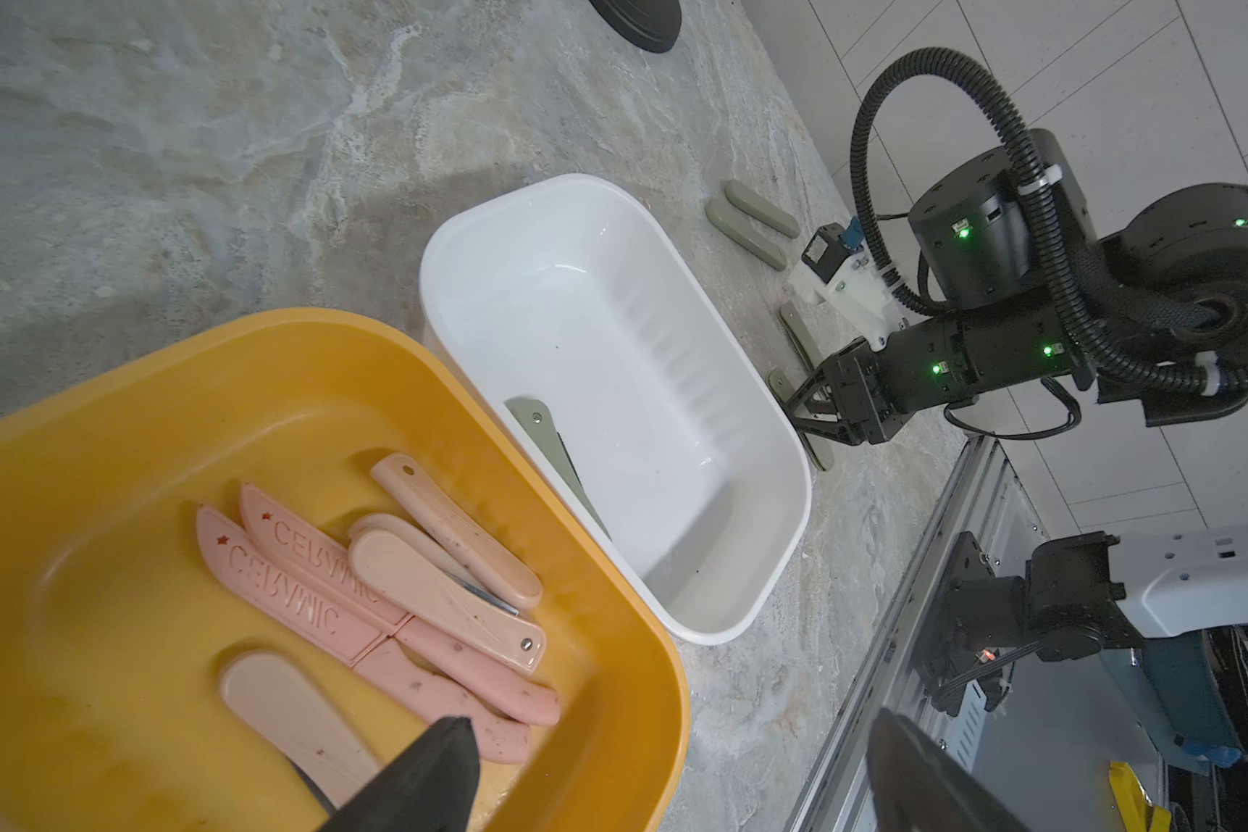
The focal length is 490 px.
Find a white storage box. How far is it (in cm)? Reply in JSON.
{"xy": [572, 315], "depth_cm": 31.8}
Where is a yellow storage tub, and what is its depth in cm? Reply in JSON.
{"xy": [142, 780], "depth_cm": 16.3}
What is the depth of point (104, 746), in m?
0.16
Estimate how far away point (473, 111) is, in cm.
31.8
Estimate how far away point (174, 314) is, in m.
0.20
